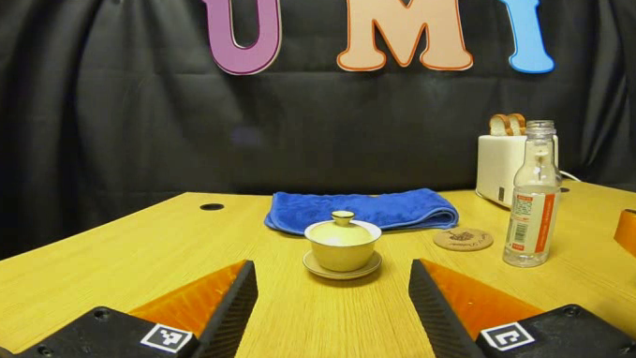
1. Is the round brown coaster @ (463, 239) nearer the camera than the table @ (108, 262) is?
no
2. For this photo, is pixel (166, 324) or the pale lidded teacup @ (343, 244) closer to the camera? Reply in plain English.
Pixel (166, 324) is closer to the camera.
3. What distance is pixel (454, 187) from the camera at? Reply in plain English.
I'd estimate 72.2 cm.
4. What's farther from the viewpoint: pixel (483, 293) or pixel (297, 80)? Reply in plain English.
Farther: pixel (297, 80)
